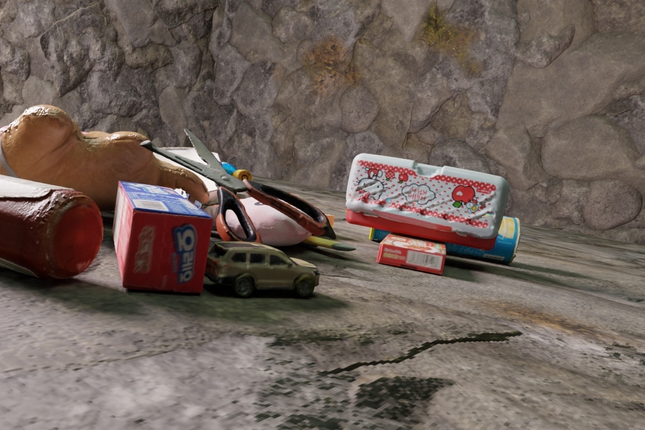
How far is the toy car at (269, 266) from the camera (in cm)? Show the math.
Edges: (205, 268), (320, 273)
Real span across the line of sight ≈ 8.6 cm
Apparent span = √((320 − 205)² + (273 − 268)²) = 115 px
Focal length ≈ 550 px
Depth = focal length × real span ÷ apparent span = 550 × 8.6 ÷ 115 = 41.1 cm
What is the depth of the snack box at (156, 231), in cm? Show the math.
Edges: (161, 186), (161, 290)
Real span across the line of sight ≈ 8.7 cm
Apparent span = 290 − 186 = 104 px
Depth = focal length × real span ÷ apparent span = 550 × 8.7 ÷ 104 = 46.0 cm
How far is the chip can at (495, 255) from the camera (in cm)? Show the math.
Edges: (369, 229), (515, 253)
Real span across the line of sight ≈ 22.4 cm
Apparent span = √((515 − 369)² + (253 − 229)²) = 148 px
Depth = focal length × real span ÷ apparent span = 550 × 22.4 ÷ 148 = 83.2 cm
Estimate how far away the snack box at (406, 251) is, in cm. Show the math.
Edges: (379, 247), (445, 259)
Real span across the line of sight ≈ 8.5 cm
Apparent span = √((445 − 379)² + (259 − 247)²) = 67 px
Depth = focal length × real span ÷ apparent span = 550 × 8.5 ÷ 67 = 69.8 cm
